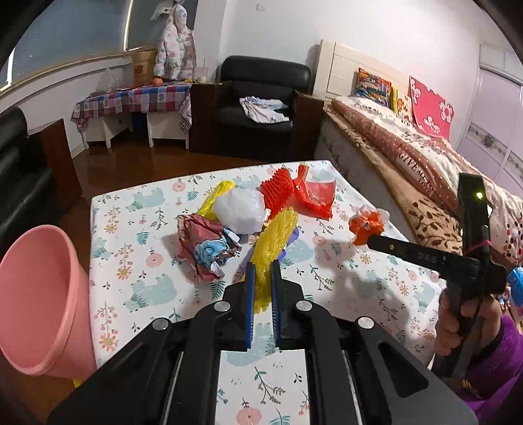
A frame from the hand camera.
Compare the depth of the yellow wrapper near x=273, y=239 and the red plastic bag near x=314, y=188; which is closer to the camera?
yellow wrapper
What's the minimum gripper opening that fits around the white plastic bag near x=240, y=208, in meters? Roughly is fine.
0.06
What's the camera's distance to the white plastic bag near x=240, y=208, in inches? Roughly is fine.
9
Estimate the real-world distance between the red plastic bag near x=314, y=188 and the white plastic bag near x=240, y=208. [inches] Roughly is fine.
8
